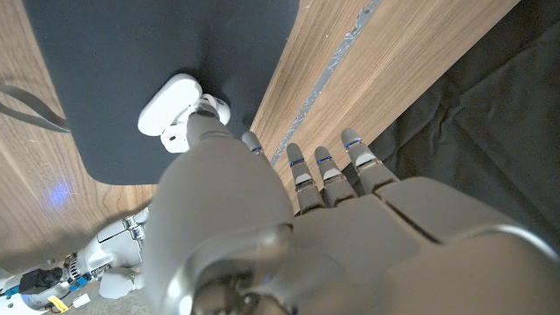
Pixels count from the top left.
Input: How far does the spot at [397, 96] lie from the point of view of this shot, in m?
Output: 0.399 m
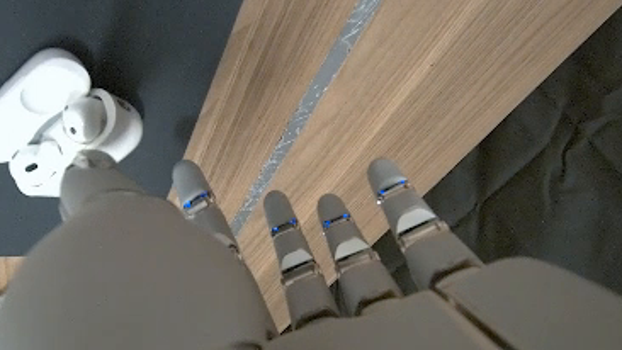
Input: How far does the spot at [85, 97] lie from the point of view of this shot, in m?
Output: 0.147 m
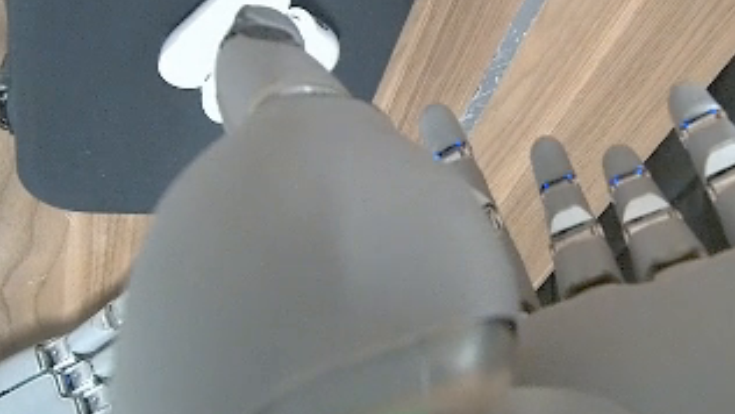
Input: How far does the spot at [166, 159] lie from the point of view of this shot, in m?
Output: 0.279 m
